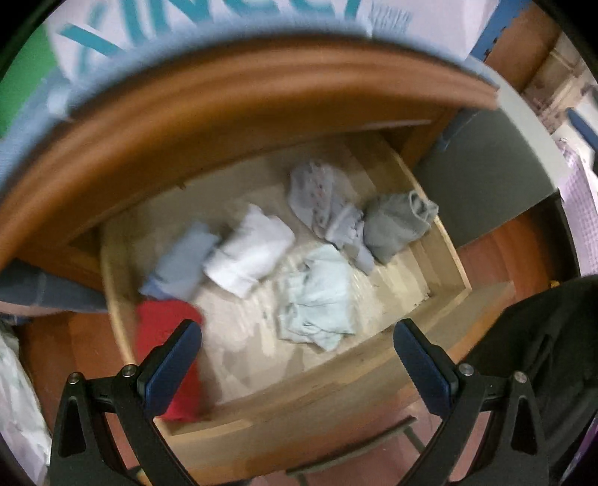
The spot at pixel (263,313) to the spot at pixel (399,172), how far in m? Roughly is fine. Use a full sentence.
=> The distance of the spot at pixel (263,313) from the spot at pixel (399,172) is about 0.24 m.
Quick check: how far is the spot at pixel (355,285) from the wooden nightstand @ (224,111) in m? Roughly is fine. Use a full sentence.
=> From the spot at pixel (355,285) to the wooden nightstand @ (224,111) it is 0.24 m.
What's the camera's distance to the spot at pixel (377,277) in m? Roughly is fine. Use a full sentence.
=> The spot at pixel (377,277) lies at roughly 0.28 m from the camera.
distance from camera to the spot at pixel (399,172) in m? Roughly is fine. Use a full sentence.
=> By my estimate, the spot at pixel (399,172) is 0.26 m from the camera.
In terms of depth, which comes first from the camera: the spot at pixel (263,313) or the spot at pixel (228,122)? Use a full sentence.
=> Comparing the spot at pixel (263,313) with the spot at pixel (228,122), the nearer to the camera is the spot at pixel (228,122).
